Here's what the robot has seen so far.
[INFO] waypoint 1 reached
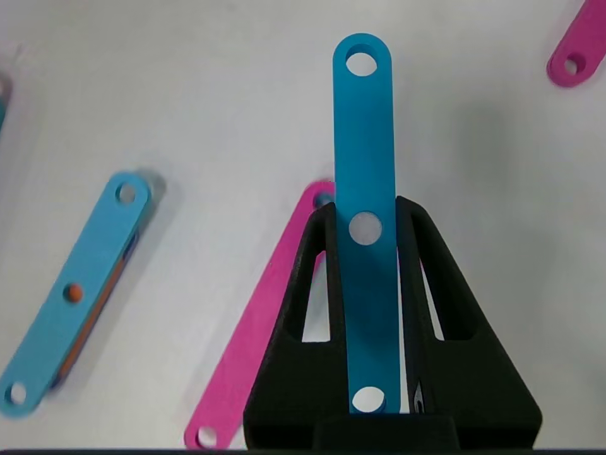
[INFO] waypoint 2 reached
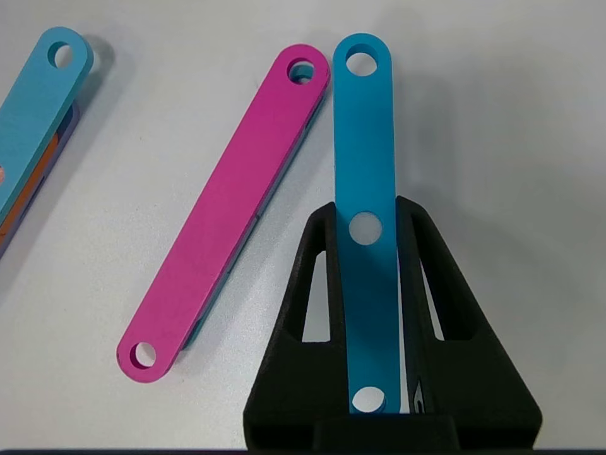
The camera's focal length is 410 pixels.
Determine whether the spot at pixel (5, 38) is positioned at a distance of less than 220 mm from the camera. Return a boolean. true
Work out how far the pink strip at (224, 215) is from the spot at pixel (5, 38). 117 mm or so.
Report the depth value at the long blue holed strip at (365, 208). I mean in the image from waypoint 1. About 128 mm from the camera.
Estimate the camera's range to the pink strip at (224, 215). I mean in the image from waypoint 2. That's 143 mm.
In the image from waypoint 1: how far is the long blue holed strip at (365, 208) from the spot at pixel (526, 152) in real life Roughly 96 mm.
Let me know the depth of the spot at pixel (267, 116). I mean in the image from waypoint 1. Somewhere near 191 mm.
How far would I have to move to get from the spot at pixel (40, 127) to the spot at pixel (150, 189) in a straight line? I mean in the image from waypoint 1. It's about 63 mm.
